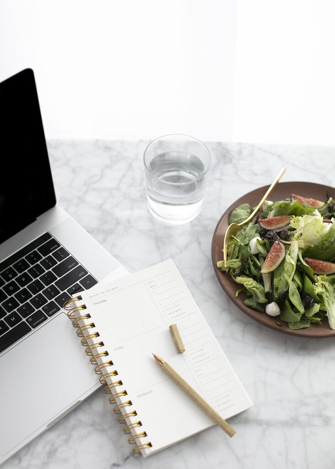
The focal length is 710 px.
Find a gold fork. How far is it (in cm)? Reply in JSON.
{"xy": [238, 226], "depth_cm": 83.4}
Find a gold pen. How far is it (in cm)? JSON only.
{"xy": [195, 396], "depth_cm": 71.7}
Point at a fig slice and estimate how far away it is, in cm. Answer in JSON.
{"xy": [274, 257], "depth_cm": 77.4}
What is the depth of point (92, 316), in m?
0.765
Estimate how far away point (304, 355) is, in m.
0.782
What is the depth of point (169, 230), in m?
0.879
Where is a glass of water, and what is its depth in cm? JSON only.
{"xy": [175, 177], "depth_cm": 89.1}
